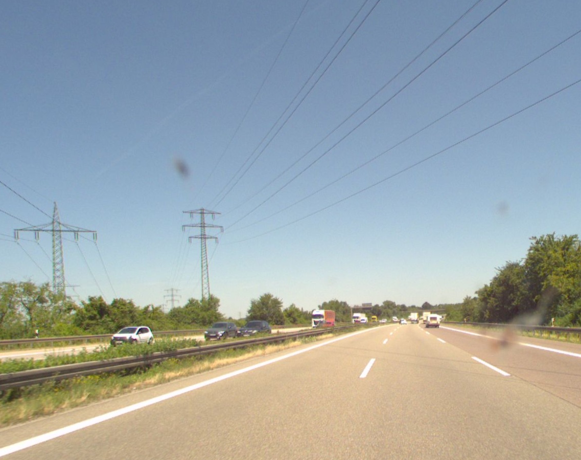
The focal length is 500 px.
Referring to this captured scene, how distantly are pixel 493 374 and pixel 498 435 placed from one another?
658cm

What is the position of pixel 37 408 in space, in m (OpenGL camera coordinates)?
(-4.35, -3.14, -9.31)

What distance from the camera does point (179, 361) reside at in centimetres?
1682

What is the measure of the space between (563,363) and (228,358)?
39.8ft

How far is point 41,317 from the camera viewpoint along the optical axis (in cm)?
5901

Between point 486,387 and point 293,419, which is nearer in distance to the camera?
point 293,419

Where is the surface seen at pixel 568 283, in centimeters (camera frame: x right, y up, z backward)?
(2459, -441, -3996)

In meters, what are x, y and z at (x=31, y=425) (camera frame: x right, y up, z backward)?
(-3.86, -2.98, -8.03)

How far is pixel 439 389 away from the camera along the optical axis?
954cm

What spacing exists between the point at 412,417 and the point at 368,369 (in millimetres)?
7135

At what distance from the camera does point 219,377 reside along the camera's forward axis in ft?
44.5

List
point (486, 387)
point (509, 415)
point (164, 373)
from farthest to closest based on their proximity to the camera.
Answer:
point (164, 373)
point (486, 387)
point (509, 415)

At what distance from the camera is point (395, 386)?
1022 centimetres

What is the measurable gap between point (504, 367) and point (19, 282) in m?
62.2

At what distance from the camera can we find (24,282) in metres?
63.7

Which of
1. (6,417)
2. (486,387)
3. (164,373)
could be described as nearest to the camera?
(6,417)

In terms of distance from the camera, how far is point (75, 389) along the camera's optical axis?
11819 mm

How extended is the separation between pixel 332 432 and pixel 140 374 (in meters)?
8.65

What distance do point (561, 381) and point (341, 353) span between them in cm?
1168

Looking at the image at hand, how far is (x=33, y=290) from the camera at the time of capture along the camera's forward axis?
64891 mm

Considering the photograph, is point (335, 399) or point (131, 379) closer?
point (335, 399)

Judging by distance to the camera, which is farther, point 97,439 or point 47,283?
point 47,283

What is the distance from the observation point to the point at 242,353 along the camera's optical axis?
21846 mm
